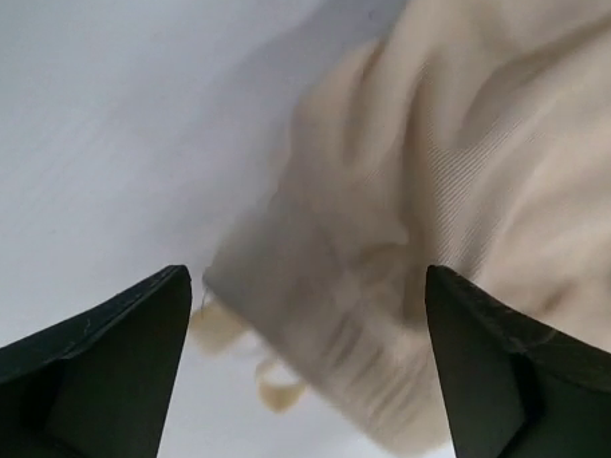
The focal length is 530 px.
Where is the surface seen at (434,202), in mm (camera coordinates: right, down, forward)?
(38, -8, 154)

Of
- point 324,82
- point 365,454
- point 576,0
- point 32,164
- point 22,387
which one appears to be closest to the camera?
point 22,387

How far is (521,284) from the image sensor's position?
0.17 meters

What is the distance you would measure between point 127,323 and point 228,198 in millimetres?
103

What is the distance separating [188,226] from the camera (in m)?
0.21

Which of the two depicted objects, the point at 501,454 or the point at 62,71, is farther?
the point at 62,71

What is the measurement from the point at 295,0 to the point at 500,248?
10.4 cm

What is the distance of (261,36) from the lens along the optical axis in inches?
6.97

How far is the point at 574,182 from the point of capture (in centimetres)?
15.6

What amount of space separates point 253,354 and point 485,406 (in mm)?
154

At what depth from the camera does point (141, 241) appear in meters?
0.22

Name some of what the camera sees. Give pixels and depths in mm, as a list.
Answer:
- drawstring (282,398): 244 mm

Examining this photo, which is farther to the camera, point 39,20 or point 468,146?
point 39,20

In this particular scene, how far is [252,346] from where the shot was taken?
23.3cm

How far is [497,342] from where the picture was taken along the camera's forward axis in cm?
8.7

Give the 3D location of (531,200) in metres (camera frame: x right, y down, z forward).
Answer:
(0.068, -0.009, 0.156)

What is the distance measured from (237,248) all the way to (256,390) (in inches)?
2.90

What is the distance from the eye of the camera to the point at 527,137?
148 millimetres
